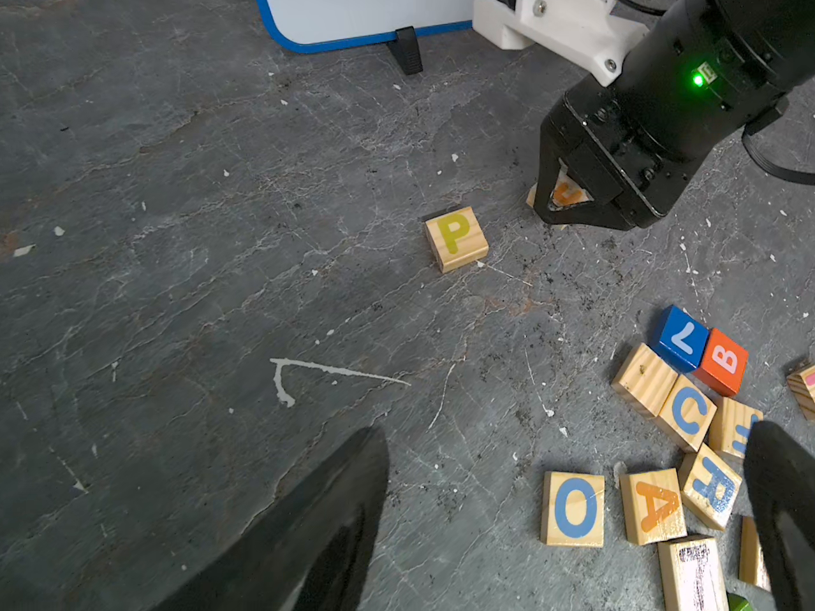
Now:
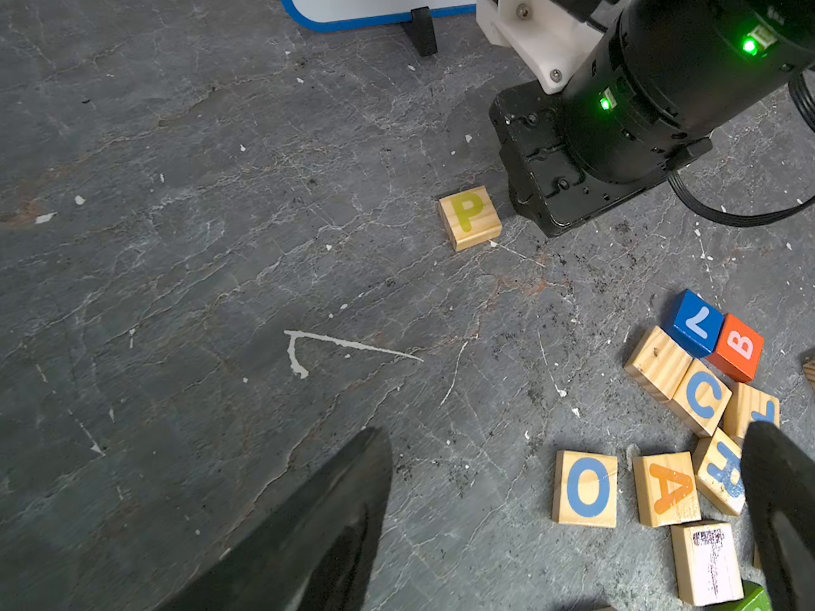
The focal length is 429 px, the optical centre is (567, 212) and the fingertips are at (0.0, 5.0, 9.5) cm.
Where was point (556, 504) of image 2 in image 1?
[544, 525]
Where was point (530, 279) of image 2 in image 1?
[517, 298]
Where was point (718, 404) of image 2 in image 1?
[703, 419]
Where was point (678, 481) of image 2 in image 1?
[664, 498]
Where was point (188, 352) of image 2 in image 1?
[172, 383]
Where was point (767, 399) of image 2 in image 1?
[751, 412]
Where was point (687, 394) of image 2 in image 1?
[673, 410]
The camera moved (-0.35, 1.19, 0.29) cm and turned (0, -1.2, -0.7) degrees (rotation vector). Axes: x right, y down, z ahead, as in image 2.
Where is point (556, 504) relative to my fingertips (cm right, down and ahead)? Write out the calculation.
In image 1: (544, 525)
Lens distortion: small
With the camera's turn undone = (544, 525) rotated by (0, 1.2, 0.7) degrees = (549, 524)
Shift in y = 524 - 504 = 20 px
Pixels from centre = 524 - 212 = 312 px
Depth = (focal length * move down - pixels from centre * move ahead) / shift = (429 * 1.19 - 312 * 0.29) / 20 = (510.51 - 90.48) / 20 = 420.03 / 20 = 21.0 cm
Right of the camera: about -0.5 cm
Down from the camera: about 13.4 cm
From the fingertips = (right, down, depth) - fingertips = (-0.5, 13.4, 21.0) - (0.0, 5.0, 9.5) = (-0.5, 8.4, 11.5) cm
Between the fingers? no
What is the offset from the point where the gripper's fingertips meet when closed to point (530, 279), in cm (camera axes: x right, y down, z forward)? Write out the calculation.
In image 1: (517, 298)
Lens distortion: small
With the camera's turn undone = (517, 298) rotated by (0, 1.2, 0.7) degrees = (525, 297)
Shift in y = 297 - 279 = 18 px
Pixels from centre = 297 - 212 = 85 px
Depth = (focal length * move down - pixels from centre * move ahead) / shift = (429 * 1.19 - 85 * 0.29) / 18 = (510.51 - 24.65) / 18 = 485.86 / 18 = 27.0 cm
Right of the camera: about -2.3 cm
Down from the camera: about 3.9 cm
From the fingertips = (right, down, depth) - fingertips = (-2.3, 3.9, 27.0) - (0.0, 5.0, 9.5) = (-2.3, -1.1, 17.5) cm
Between the fingers? no
